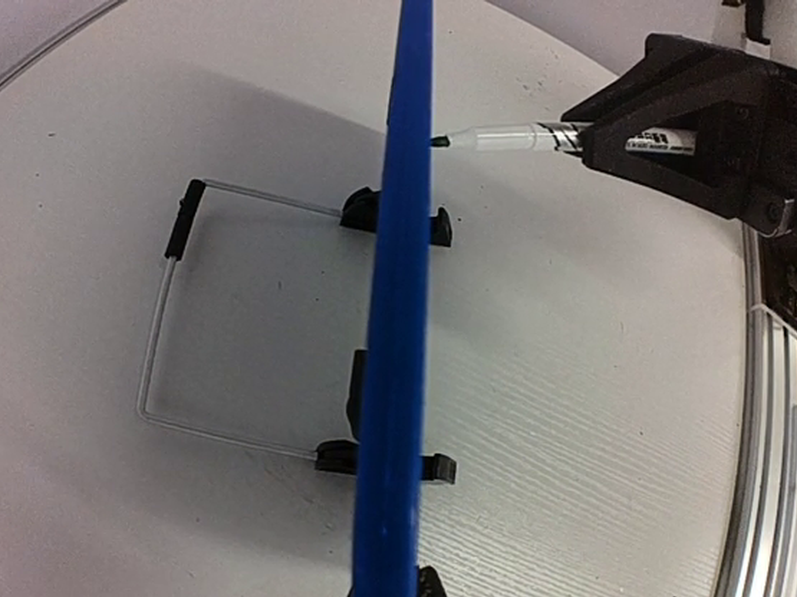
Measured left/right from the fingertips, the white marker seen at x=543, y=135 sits 4.7 cm to the right.
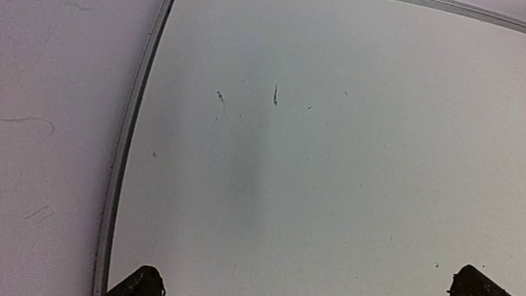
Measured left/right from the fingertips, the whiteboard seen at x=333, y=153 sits 2.4 cm to the right.
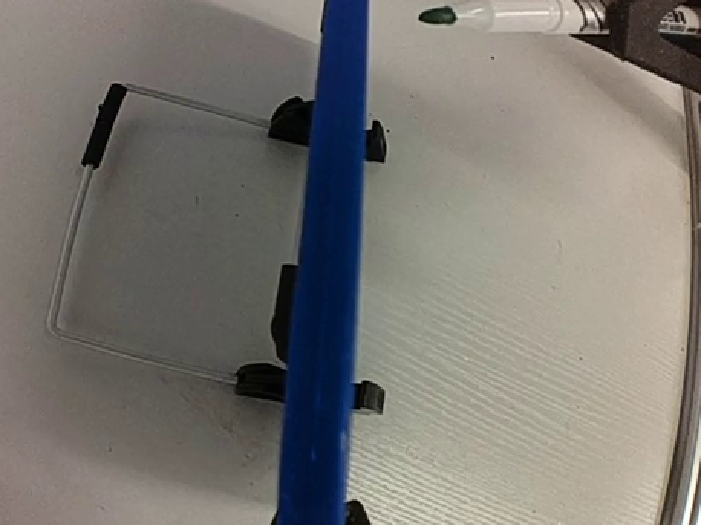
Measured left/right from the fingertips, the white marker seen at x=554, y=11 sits 4.9 cm to the right.
